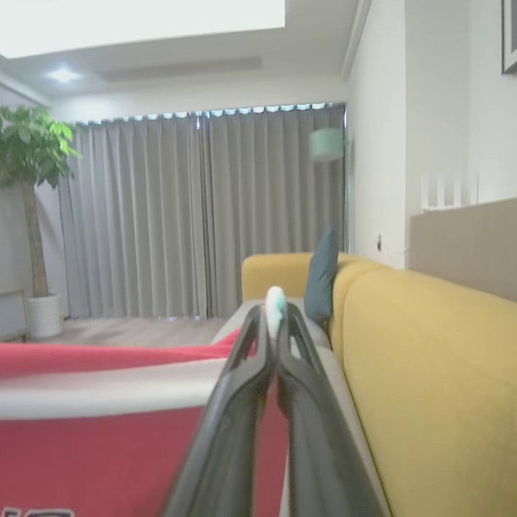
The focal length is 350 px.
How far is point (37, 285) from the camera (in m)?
3.112
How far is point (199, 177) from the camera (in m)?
3.573
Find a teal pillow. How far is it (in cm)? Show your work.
Position in the image: (322, 266)
Opposite edges: (317, 322), (325, 232)
Apparent size = sqrt((325 - 317)^2 + (322 - 232)^2) = 90 px
Actual size ≈ 45.7 cm
Depth = focal length * actual size / apparent size = 350 * 45.7 / 90 = 177.7 cm
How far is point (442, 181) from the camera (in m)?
1.503
